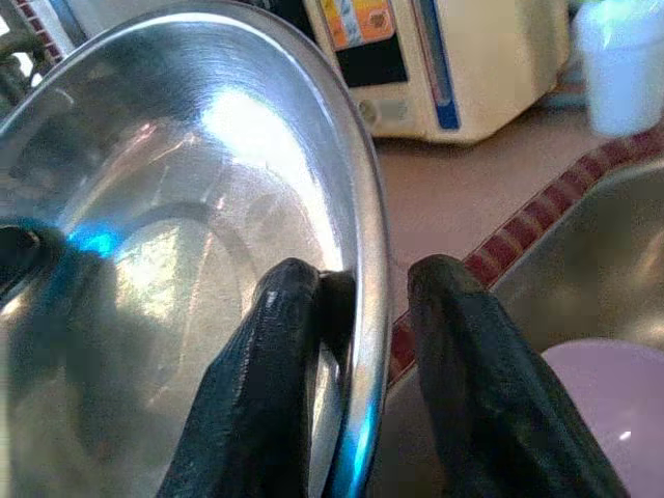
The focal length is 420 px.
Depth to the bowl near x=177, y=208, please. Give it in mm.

Approximately 154 mm.

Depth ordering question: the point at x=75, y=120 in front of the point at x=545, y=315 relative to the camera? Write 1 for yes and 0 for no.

1

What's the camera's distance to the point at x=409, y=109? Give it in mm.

297 mm.

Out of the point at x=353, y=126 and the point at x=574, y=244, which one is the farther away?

The point at x=574, y=244 is deeper.

